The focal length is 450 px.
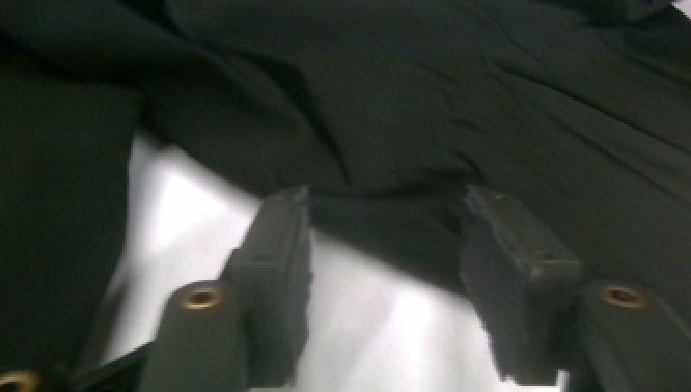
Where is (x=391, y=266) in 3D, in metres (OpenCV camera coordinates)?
(0.013, 0.020, 0.126)

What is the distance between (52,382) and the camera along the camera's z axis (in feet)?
0.182

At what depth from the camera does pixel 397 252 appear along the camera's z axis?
5.12 inches

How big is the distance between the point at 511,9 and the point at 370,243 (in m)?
0.153

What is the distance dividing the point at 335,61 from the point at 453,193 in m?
0.071

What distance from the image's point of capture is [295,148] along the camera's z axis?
0.150 m

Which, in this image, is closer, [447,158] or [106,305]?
[106,305]

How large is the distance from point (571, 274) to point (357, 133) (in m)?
0.100

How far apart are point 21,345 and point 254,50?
119mm

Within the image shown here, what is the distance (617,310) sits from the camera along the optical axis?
65 mm

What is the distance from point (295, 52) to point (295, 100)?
0.076ft

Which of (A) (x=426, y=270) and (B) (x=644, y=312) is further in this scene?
(A) (x=426, y=270)

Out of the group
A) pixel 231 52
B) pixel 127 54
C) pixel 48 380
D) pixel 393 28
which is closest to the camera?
pixel 48 380

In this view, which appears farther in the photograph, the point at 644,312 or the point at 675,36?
the point at 675,36

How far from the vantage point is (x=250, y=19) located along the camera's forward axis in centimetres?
17.2

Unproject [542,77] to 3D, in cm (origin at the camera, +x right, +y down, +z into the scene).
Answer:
(8.8, -5.3, 20.1)

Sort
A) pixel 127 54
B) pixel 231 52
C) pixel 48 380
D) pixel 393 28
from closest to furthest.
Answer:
pixel 48 380 < pixel 127 54 < pixel 231 52 < pixel 393 28

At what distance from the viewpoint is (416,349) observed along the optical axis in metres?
0.109

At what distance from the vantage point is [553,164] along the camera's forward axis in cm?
17.4

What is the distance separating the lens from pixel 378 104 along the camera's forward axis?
0.557ft

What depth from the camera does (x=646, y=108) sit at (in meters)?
0.206

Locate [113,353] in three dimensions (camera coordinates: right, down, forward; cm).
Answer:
(-4.8, 3.3, 9.2)
